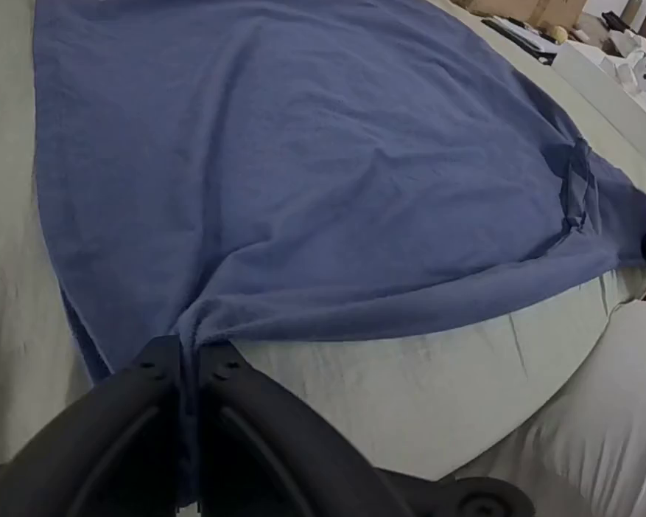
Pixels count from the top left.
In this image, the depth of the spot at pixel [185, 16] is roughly 14.9 in.
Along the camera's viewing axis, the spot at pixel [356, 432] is 8.4 in out.
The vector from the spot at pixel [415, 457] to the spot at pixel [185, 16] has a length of 17.5 in.
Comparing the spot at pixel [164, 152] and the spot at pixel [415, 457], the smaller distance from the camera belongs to the spot at pixel [415, 457].
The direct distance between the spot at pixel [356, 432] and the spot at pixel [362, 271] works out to 3.8 in.
